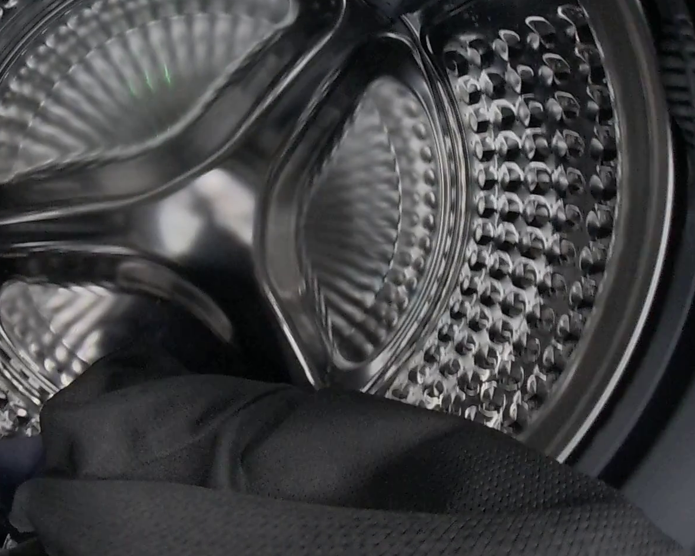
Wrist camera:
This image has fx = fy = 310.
Operator: Distance from camera: which is greater, the drum near (122, 89) or point (524, 293)?
Robot: point (524, 293)
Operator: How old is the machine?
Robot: Can't tell from the photo.
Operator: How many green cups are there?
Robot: There are no green cups in view.
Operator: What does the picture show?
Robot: A close view into a shiny, perforated metal washing machine drum, with dark fabric in the foreground.
Operator: Can you see whether point (462, 110) or point (318, 156) is farther from the camera?
Robot: point (462, 110)
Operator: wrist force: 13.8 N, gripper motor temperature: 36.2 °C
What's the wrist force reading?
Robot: 13.8 N
